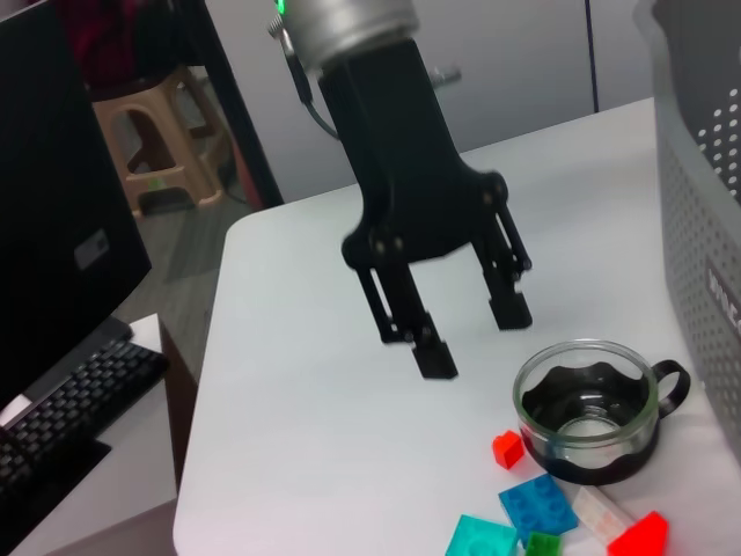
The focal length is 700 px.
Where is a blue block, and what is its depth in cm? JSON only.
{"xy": [536, 504], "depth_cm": 37.5}
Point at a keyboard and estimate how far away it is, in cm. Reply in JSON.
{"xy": [117, 375], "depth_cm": 87.7}
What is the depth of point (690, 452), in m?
0.384
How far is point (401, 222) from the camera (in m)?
0.327
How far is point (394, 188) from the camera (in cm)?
32.5
